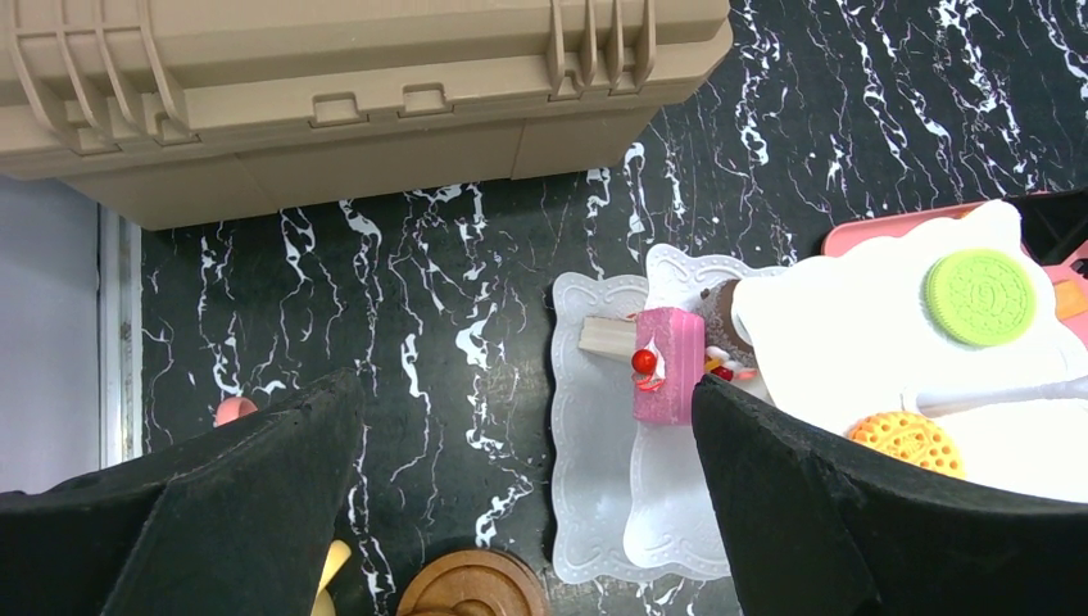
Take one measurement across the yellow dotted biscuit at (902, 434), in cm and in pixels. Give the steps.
True span: about 4.1 cm
Edges: (865, 419), (960, 457)
Span in pixels = sqrt((960 - 865)^2 + (457 - 419)^2) = 102 px
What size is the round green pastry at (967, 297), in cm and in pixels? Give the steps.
True span: about 4.9 cm
Edges: (925, 297), (1036, 297)
Span in pixels = 1036 - 925 = 111 px
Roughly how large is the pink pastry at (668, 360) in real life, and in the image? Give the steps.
True span: about 6.5 cm
Edges: (665, 424), (671, 309)
Span in pixels = sqrt((671 - 665)^2 + (424 - 309)^2) = 115 px
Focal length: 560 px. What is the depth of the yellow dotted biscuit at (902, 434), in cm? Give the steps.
Depth = focal length * true span / span in pixels = 560 * 4.1 / 102 = 22.5 cm
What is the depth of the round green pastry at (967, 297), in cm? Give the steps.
Depth = focal length * true span / span in pixels = 560 * 4.9 / 111 = 24.7 cm
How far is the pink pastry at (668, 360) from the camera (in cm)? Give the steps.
Depth = focal length * true span / span in pixels = 560 * 6.5 / 115 = 31.7 cm
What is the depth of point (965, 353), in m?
0.240
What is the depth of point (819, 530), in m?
0.084
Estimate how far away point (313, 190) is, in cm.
43.3
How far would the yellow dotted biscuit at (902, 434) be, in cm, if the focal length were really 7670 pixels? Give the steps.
Depth = focal length * true span / span in pixels = 7670 * 4.1 / 102 = 308.3 cm
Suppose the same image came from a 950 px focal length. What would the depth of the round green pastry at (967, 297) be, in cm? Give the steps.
Depth = focal length * true span / span in pixels = 950 * 4.9 / 111 = 41.9 cm
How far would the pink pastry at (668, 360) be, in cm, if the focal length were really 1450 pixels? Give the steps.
Depth = focal length * true span / span in pixels = 1450 * 6.5 / 115 = 82.0 cm
